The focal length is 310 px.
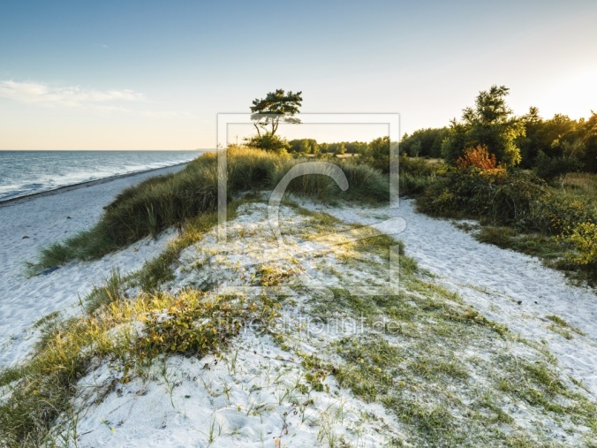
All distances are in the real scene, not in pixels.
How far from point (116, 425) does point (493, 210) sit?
1314cm

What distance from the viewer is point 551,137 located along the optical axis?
23.3m

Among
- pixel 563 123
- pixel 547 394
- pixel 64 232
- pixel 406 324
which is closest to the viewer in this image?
pixel 547 394

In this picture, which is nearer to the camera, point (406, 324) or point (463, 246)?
point (406, 324)

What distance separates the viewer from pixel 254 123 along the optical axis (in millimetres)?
37220

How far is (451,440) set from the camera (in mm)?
2762

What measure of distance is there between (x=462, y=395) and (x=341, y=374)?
51.8 inches

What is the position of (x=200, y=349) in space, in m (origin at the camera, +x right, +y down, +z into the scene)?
(-1.14, 1.45, 3.65)

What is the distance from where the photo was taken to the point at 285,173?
13200 millimetres

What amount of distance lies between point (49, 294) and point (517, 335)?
997cm

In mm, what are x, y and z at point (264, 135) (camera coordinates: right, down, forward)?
(-3102, -8154, 28973)

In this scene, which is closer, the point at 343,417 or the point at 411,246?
the point at 343,417

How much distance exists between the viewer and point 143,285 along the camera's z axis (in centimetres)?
647

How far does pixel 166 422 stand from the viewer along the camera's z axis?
108 inches

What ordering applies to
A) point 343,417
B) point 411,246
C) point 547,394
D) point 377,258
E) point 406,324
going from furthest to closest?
point 411,246
point 377,258
point 406,324
point 547,394
point 343,417

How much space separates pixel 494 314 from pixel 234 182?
10.5 metres

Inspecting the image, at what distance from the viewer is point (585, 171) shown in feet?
65.8

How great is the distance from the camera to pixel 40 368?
11.9 feet

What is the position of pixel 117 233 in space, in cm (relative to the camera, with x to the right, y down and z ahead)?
(-601, 32, 1056)

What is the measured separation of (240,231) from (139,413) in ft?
18.6

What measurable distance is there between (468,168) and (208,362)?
50.1 ft

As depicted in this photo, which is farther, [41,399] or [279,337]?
[279,337]

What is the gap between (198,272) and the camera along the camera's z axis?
6.28 m
